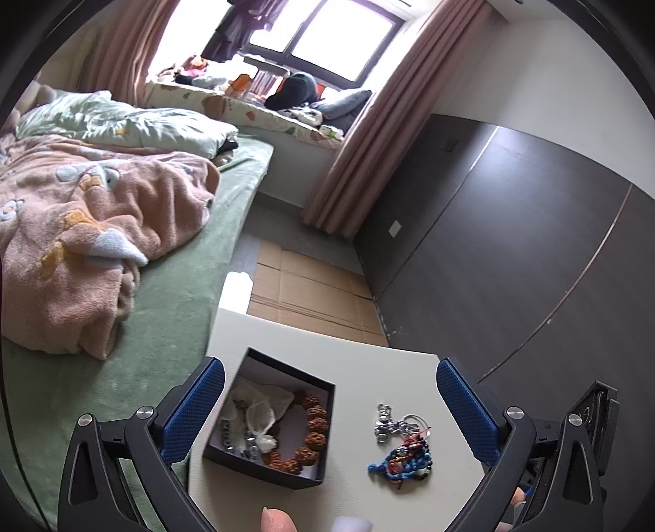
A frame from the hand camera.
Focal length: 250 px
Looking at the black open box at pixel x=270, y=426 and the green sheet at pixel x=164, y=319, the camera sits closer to the black open box.
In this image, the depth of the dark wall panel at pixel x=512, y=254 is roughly 70 cm.
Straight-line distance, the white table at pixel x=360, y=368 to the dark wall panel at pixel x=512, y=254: 71 cm.
